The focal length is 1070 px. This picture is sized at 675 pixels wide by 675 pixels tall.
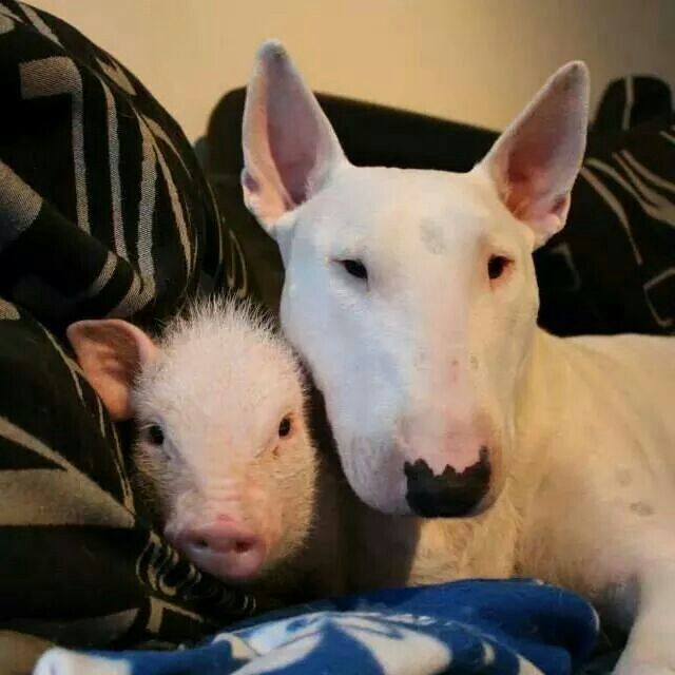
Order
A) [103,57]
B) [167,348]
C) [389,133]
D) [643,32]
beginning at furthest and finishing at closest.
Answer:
[643,32] → [389,133] → [103,57] → [167,348]

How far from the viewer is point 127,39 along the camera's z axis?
1.42 metres

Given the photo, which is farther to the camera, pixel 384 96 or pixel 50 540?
pixel 384 96

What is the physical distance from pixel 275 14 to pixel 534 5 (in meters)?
0.68

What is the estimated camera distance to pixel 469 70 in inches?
78.4

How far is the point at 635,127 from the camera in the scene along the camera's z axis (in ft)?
5.99

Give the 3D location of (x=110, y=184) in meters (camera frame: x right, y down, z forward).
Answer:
(-0.18, -0.12, 0.85)

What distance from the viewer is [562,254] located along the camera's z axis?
1496 millimetres

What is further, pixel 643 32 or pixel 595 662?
pixel 643 32

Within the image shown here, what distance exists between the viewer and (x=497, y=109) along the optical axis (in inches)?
81.4

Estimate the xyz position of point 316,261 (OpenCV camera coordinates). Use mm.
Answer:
(-17, -62, 863)

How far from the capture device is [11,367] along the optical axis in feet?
2.07

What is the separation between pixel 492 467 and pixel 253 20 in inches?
42.4

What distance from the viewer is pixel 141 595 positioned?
661 millimetres

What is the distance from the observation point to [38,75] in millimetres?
782

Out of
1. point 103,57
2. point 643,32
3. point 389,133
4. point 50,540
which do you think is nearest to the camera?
point 50,540

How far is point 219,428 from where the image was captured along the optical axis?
0.76 m

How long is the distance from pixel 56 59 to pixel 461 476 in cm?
43

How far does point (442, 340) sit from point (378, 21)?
46.7 inches

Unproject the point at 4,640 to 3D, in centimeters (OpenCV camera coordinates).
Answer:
(-18, 17, 59)

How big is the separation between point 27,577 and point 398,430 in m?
0.25

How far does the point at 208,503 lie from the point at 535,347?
39 centimetres

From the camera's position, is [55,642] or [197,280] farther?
[197,280]
